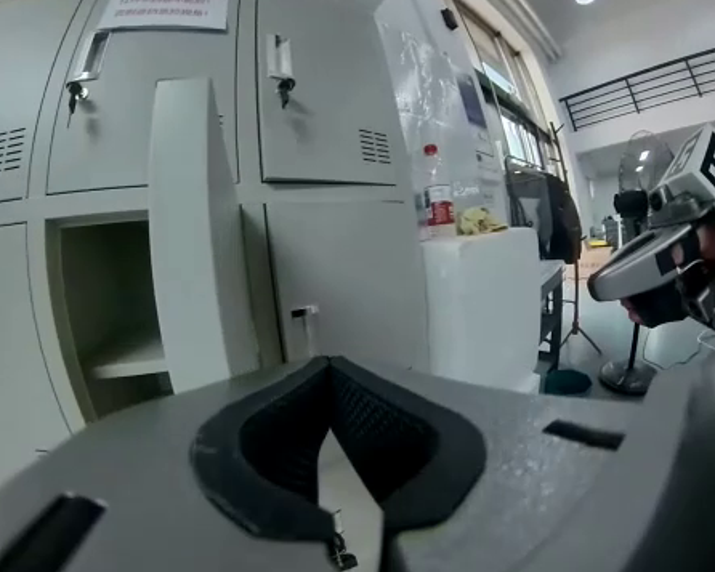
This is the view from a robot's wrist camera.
pixel (143, 286) depth = 0.373 m
depth at pixel (337, 300) = 0.375 m
pixel (385, 124) depth value = 0.402 m
pixel (395, 167) distance to camera = 0.423 m
depth reading for pixel (300, 16) = 0.274 m
pixel (361, 143) camera range = 0.373 m
